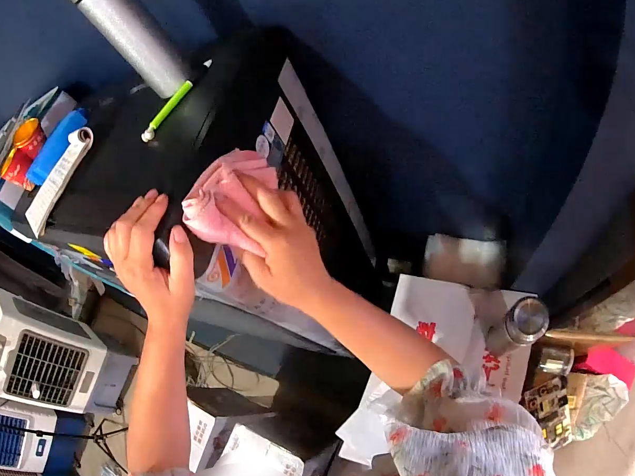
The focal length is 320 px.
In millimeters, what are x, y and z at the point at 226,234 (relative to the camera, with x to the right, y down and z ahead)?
(-81, -3, 278)

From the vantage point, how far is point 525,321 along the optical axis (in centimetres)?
43.9

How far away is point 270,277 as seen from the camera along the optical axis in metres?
0.299

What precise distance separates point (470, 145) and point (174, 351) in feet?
2.029

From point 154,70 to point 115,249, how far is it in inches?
9.52

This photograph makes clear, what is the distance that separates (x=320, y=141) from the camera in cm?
54.4

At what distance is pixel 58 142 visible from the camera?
439mm

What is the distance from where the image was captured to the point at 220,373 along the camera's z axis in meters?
1.544

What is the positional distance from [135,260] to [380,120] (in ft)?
1.588

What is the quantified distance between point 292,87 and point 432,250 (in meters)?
0.606

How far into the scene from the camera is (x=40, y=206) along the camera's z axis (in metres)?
0.388

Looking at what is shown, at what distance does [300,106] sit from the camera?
47.5cm

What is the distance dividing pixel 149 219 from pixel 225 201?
0.235ft

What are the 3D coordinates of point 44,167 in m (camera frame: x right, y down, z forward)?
(-0.500, -0.128, 0.427)

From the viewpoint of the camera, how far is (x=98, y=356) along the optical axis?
4.510ft

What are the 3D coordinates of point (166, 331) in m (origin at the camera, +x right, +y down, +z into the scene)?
(-0.140, 0.091, 0.273)

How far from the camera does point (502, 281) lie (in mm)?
723
